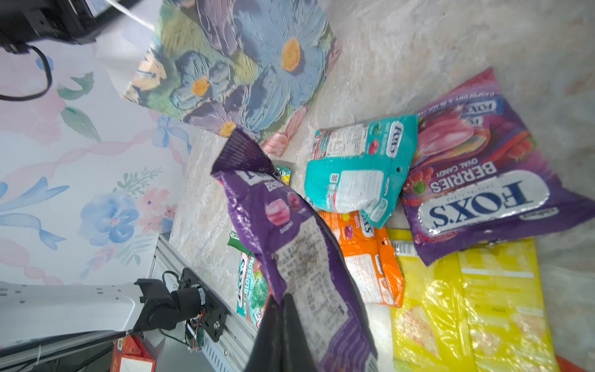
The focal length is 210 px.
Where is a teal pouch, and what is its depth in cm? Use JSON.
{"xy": [360, 159], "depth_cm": 26.9}
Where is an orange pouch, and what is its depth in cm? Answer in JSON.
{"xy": [368, 252], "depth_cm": 26.4}
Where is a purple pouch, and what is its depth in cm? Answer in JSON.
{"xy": [484, 190], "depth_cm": 20.2}
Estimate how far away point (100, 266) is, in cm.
61.1
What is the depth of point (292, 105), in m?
0.333
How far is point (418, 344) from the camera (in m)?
0.226
